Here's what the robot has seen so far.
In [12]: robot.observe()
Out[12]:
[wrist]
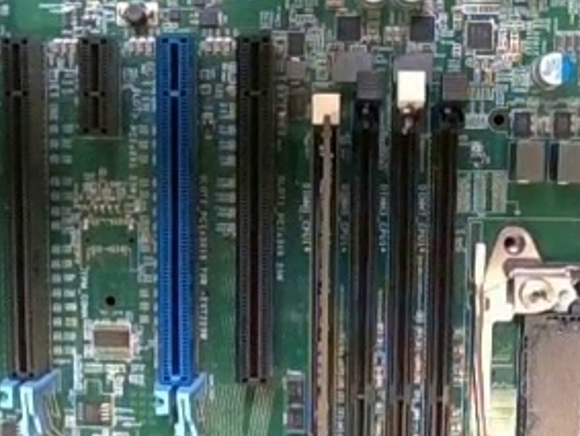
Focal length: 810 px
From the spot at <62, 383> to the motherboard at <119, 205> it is 52 millimetres.
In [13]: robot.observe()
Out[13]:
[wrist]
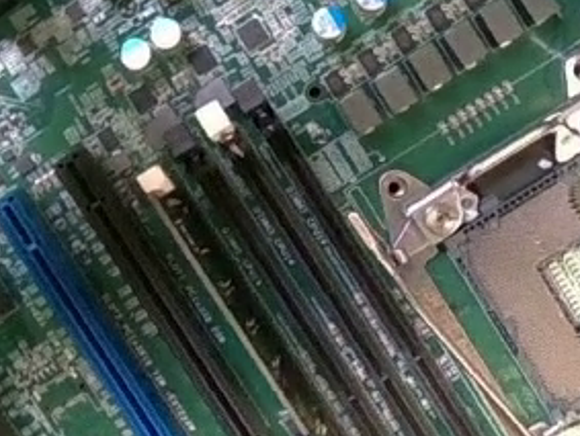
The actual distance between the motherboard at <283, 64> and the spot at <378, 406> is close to 94 millimetres.
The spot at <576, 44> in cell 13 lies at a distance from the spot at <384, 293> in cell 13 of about 81 millimetres.
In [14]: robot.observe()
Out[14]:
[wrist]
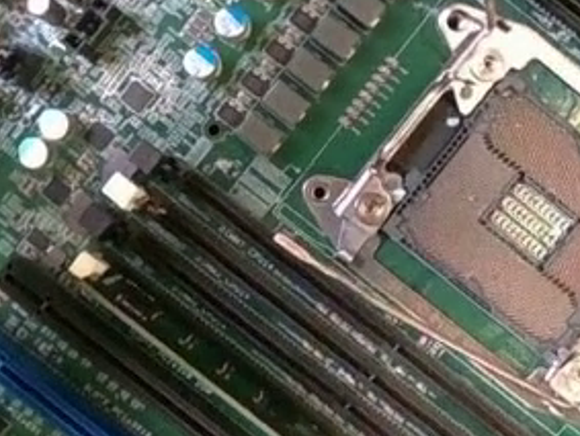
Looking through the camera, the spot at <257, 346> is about 212 millimetres away.
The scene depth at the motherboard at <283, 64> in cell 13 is 212 millimetres.
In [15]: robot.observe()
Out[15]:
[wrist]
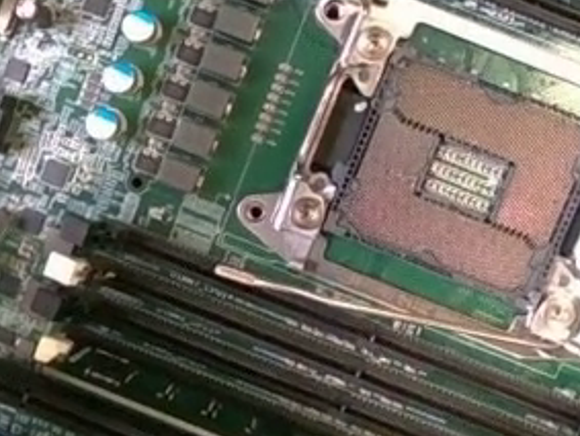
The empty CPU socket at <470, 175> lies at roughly 211 millimetres from the camera.
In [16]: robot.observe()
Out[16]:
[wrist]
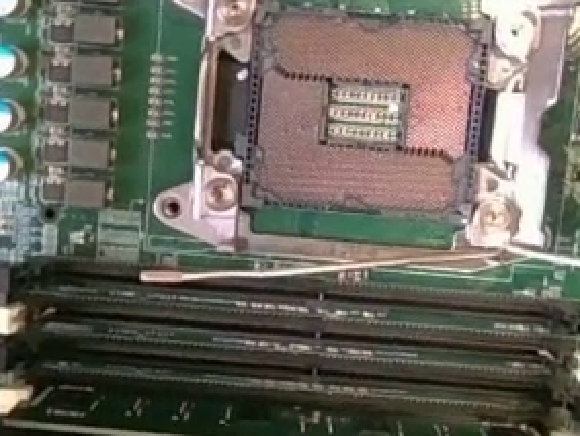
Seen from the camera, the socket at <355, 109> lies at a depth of 206 millimetres.
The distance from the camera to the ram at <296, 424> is 199 millimetres.
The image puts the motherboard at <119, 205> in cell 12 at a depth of 216 millimetres.
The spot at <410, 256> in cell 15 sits 211 millimetres from the camera.
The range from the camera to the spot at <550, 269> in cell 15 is 211 millimetres.
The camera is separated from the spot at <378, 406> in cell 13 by 216 millimetres.
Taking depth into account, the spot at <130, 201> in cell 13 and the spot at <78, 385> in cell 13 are 53 millimetres apart.
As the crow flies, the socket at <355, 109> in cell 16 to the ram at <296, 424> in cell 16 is 80 millimetres.
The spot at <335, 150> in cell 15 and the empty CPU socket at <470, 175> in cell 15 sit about 35 millimetres from each other.
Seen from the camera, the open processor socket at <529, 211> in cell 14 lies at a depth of 211 millimetres.
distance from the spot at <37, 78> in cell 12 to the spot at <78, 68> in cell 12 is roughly 14 millimetres
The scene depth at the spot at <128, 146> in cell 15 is 213 millimetres.
